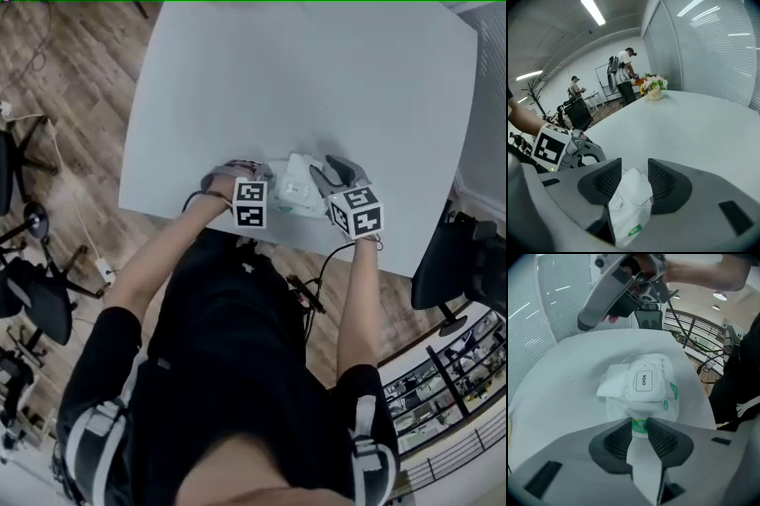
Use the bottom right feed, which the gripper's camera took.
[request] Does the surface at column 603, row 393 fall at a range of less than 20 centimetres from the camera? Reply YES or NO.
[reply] YES
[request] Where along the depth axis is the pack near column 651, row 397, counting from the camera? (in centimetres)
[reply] The pack near column 651, row 397 is at a depth of 12.4 centimetres.
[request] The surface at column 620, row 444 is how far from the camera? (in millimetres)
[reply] In this image, the depth of the surface at column 620, row 444 is roughly 75 millimetres.
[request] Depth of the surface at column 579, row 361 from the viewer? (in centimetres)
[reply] The surface at column 579, row 361 sits 26.9 centimetres from the camera.
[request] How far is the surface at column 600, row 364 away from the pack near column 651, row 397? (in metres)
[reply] Straight-line distance, the surface at column 600, row 364 to the pack near column 651, row 397: 0.208 metres.
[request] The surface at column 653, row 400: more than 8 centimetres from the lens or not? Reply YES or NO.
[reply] YES
